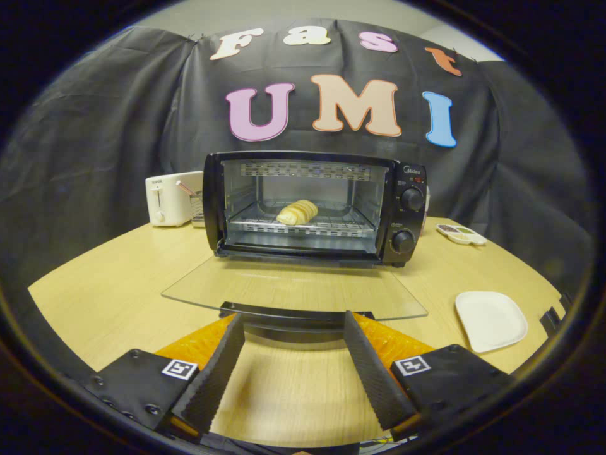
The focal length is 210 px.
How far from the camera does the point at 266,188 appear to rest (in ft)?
1.64

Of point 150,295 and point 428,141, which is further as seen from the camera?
point 428,141

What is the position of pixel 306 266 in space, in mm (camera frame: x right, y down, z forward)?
(6, 79, 356)

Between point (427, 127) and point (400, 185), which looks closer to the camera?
point (400, 185)

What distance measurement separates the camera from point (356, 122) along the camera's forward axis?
713 mm

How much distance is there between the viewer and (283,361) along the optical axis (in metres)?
0.16

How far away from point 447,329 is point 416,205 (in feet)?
0.71

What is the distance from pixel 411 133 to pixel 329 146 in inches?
14.48

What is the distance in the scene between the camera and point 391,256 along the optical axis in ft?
1.09

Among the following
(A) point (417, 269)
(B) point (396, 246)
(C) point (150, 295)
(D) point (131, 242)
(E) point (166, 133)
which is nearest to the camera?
(C) point (150, 295)

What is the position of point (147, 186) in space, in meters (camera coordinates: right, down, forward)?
(-0.458, -0.147, 0.475)

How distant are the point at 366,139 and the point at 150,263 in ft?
2.77

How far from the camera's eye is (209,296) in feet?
0.82

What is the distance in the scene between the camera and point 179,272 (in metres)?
0.30

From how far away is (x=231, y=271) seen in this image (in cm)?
32.5

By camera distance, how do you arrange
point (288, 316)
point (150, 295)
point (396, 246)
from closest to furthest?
point (288, 316) → point (150, 295) → point (396, 246)

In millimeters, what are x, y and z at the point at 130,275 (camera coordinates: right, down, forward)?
(-312, 96, 266)

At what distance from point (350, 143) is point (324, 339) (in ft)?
2.57

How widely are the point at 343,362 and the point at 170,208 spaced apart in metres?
0.58

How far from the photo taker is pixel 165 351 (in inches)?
2.79

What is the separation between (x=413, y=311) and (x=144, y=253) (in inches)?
20.55

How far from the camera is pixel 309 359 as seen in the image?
165 mm

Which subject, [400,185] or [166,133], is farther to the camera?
[166,133]
